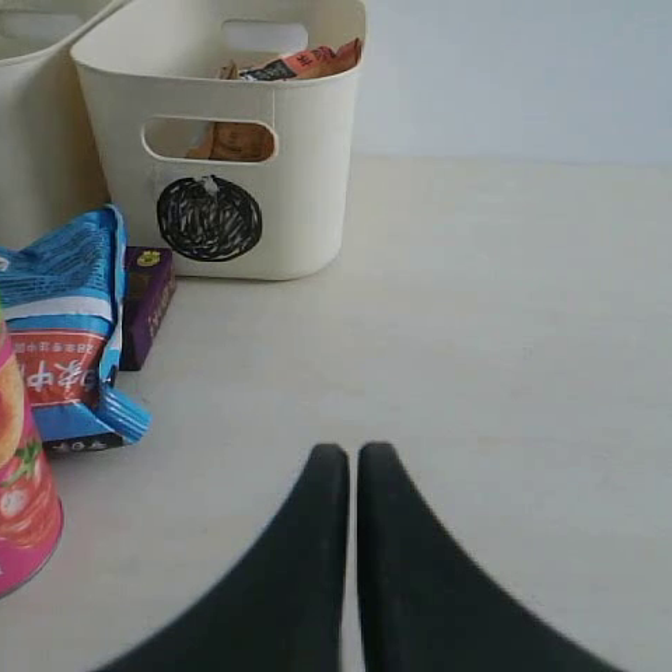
tcp to the dark purple carton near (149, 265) along the approach axis, how far
(Unit: inches) Answer in a sentence.
Answer:
The gripper's remaining advance to be level with the dark purple carton is 12.3 in.
What's the left-right separation from the fingertips to the dark purple carton? (Unit: inches) Answer in a sentence.
Answer:
The off-center distance of the dark purple carton from the gripper centerline is 5.1 in left.
